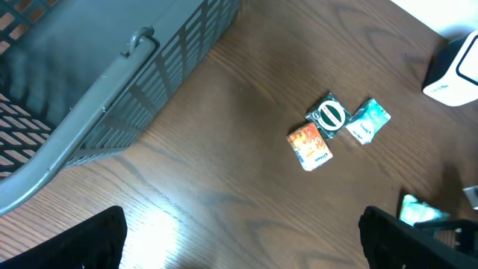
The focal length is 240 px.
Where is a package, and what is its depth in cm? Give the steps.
Location: (306, 140)
Edge pixels: (299, 128), (320, 165)
Size in pixels = sqrt((320 - 299)^2 + (165 - 128)^2) = 43 px
Actual size: about 7.6 cm
Distance = focal length * actual size / size in pixels = 240 * 7.6 / 43 = 42.4 cm
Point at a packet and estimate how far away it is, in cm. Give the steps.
Location: (370, 118)
Edge pixels: (355, 137), (380, 106)
Size in pixels = sqrt((380 - 355)^2 + (137 - 106)^2) = 40 px
Actual size: about 7.7 cm
Distance = focal length * actual size / size in pixels = 240 * 7.7 / 40 = 46.2 cm
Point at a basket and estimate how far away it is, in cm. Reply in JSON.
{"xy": [78, 110], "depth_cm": 17.0}
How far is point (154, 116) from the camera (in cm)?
39.8
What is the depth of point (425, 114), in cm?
50.9
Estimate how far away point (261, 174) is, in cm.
44.2
